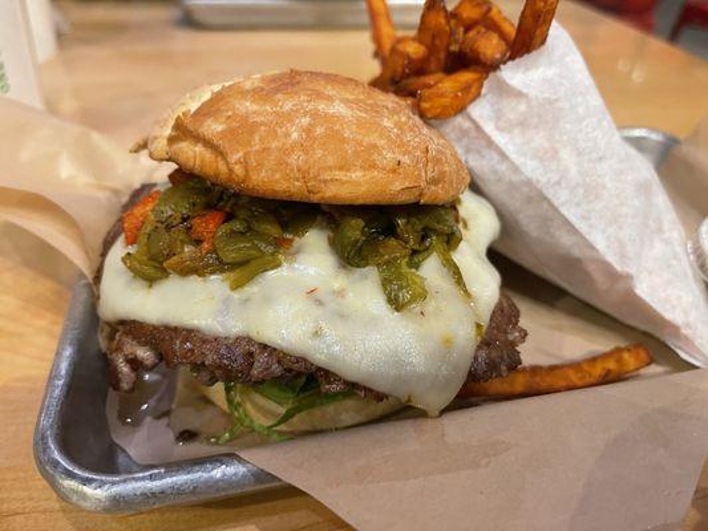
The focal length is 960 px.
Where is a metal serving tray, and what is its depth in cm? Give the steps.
Position in the image: (109, 463)
Endpoints: (40, 469), (672, 145)
Span in the image = sqrt((672 - 40)^2 + (469 - 145)^2) = 710 px
Physical span: about 21.8 cm
Depth = focal length * physical span / span in the image = 960 * 21.8 / 710 = 29.5 cm
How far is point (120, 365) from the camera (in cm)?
31.1
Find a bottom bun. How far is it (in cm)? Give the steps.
Position in the image: (311, 416)
Endpoints: (199, 389), (401, 408)
Span in the image = sqrt((401 - 199)^2 + (408 - 389)^2) = 203 px
Physical span: about 6.8 cm
Depth = focal length * physical span / span in the image = 960 * 6.8 / 203 = 32.2 cm
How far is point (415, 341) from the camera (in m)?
0.305
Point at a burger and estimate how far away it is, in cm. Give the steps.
Position in the image: (304, 258)
Endpoints: (121, 218), (516, 309)
Span in the image = sqrt((516 - 121)^2 + (309 - 218)^2) = 405 px
Physical span: about 13.1 cm
Depth = focal length * physical span / span in the image = 960 * 13.1 / 405 = 31.1 cm
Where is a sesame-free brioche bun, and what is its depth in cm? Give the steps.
Position in the image: (308, 142)
Endpoints: (157, 124), (462, 163)
Span in the image = sqrt((462 - 157)^2 + (163 - 124)^2) = 307 px
Physical span: about 9.7 cm
Depth = focal length * physical span / span in the image = 960 * 9.7 / 307 = 30.3 cm
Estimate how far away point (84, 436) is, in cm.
31.1
